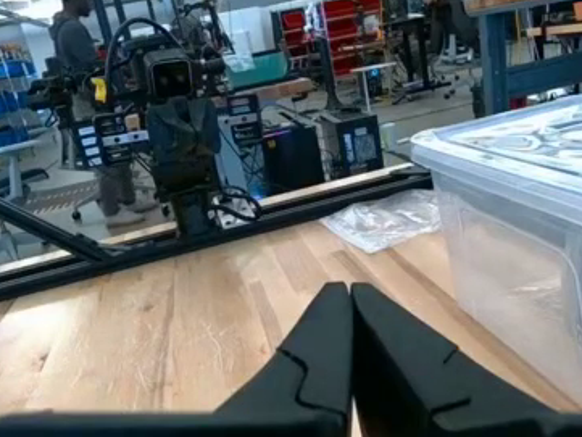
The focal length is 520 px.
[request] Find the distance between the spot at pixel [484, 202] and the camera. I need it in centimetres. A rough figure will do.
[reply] 36 centimetres
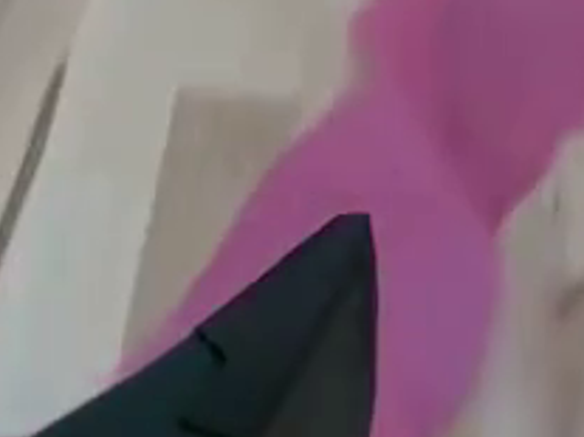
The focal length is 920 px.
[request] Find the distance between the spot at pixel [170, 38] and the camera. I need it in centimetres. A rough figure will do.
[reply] 35 centimetres
